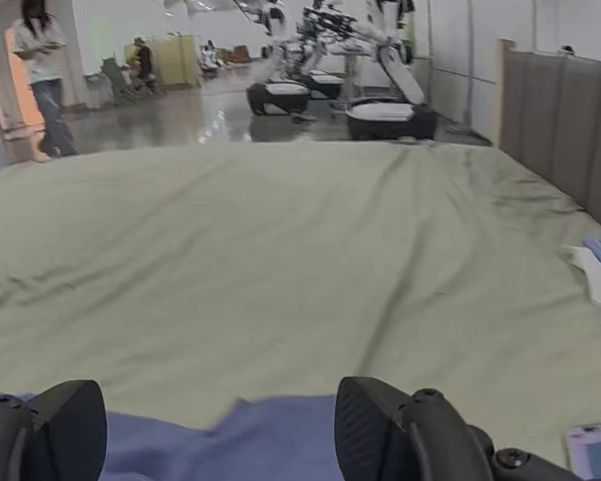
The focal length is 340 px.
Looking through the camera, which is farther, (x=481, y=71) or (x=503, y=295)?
(x=481, y=71)

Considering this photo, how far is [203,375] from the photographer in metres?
0.33

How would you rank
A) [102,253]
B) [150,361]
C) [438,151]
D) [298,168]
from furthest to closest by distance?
[438,151] → [298,168] → [102,253] → [150,361]

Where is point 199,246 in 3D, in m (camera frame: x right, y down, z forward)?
(-0.163, 0.010, 0.542)

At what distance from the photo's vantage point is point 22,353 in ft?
1.01

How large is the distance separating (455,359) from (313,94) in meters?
4.89

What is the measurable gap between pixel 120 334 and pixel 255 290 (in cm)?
18.2

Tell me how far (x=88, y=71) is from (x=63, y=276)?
755.4cm

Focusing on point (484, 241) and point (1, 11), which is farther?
point (1, 11)

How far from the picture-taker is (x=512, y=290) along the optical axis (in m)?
0.46

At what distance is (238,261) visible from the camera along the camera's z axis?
0.51 m

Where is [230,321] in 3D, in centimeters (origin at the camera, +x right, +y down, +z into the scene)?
(-8.1, 9.7, 39.9)

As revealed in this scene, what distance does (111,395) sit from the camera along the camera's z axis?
28.8 centimetres

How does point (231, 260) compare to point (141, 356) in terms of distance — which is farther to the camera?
point (231, 260)

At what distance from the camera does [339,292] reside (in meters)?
0.45

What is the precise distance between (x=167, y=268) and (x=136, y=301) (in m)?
0.08

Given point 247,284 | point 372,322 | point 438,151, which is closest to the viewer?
point 372,322

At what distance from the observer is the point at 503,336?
0.38 meters

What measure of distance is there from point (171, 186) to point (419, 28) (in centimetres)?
425.8

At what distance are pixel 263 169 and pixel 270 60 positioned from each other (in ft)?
11.08

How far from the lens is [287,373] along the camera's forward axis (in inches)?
13.28

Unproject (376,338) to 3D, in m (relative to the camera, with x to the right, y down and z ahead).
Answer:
(0.089, 0.110, 0.382)

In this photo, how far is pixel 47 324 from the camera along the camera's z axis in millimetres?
357
